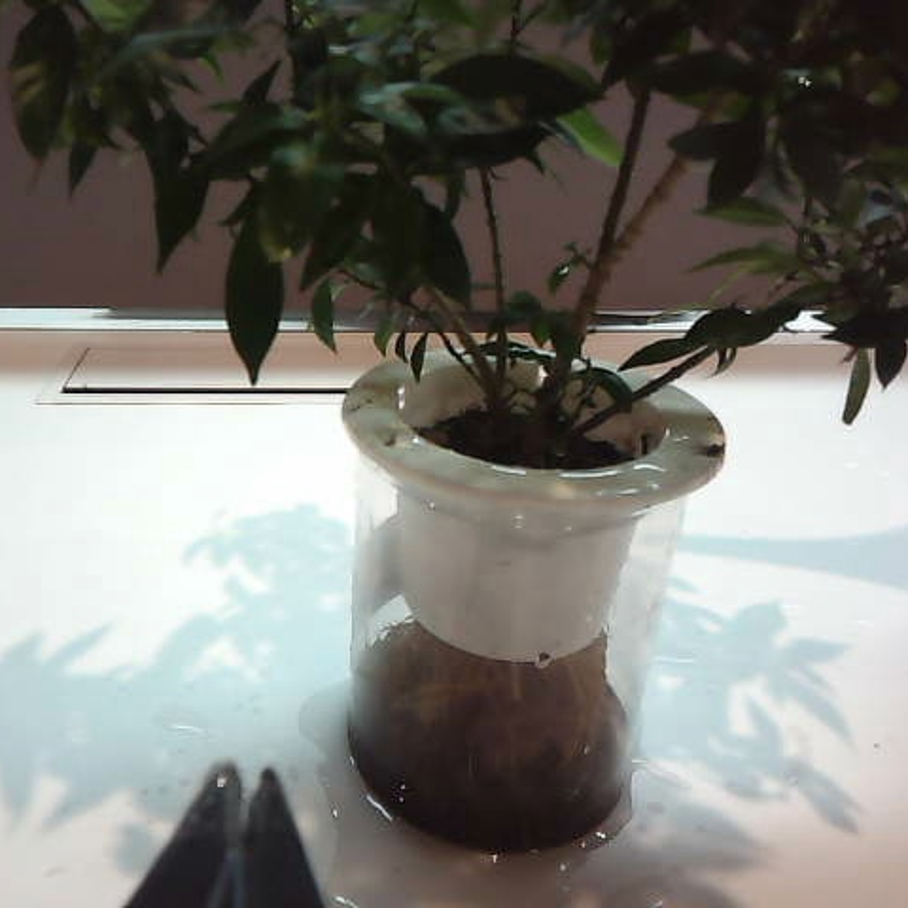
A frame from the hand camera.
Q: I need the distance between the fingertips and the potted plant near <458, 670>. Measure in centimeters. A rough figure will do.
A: 18cm, roughly.
